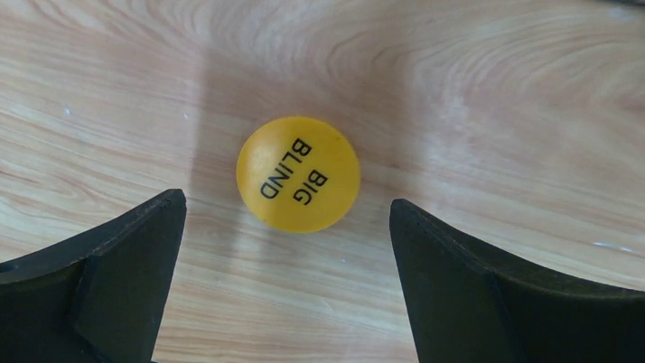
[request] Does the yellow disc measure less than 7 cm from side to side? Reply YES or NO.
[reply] YES.
